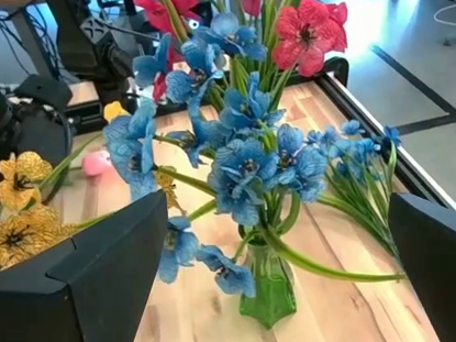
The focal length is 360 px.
Wrist-cam up/down from the gripper's centerline toward the green vase seen at (270,306)	Down
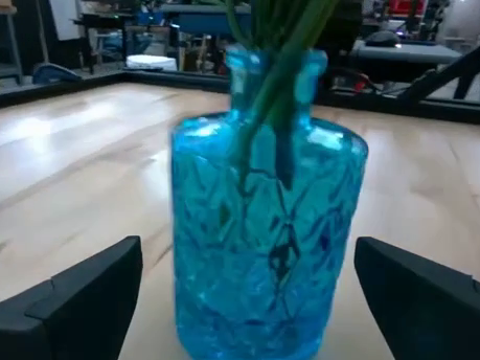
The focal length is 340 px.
Wrist-cam up/down from the gripper's centerline toward the vase seen at (263,224)	Up
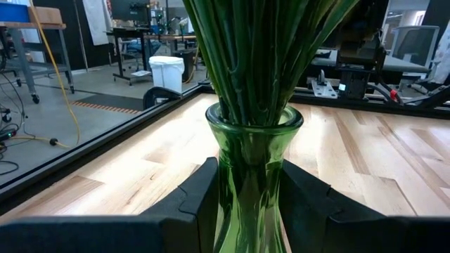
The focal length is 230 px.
Wrist-cam up/down from the gripper's centerline toward the vase seen at (254,145)	Up
